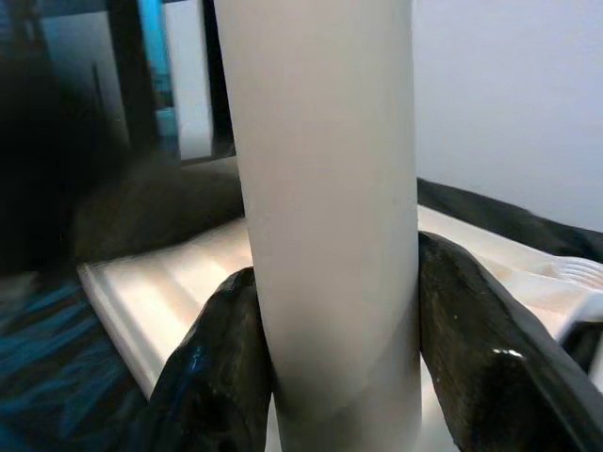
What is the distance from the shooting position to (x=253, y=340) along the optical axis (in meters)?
0.070

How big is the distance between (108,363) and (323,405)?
268mm

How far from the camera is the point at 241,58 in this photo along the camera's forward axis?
2.52 inches

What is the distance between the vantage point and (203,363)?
2.37 inches

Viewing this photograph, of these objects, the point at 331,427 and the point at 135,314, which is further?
the point at 135,314

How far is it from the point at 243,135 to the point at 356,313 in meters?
0.038

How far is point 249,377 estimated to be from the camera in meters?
0.065

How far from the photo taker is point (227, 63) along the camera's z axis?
0.066 m

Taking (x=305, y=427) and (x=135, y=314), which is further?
(x=135, y=314)

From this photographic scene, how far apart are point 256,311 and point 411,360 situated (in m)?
0.033

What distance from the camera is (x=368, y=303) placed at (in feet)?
0.226

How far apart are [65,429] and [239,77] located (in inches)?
10.33

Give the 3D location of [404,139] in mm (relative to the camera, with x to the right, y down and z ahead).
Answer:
(18, -15, 68)

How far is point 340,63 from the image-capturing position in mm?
60

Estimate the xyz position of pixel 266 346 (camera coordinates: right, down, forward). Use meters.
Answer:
(-0.007, 0.025, 0.077)

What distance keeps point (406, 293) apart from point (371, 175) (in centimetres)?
2.4

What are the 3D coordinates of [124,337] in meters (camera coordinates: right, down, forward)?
(-0.141, 0.091, 0.303)

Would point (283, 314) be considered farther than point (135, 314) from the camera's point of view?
No

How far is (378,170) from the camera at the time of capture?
0.065 m

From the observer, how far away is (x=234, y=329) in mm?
66
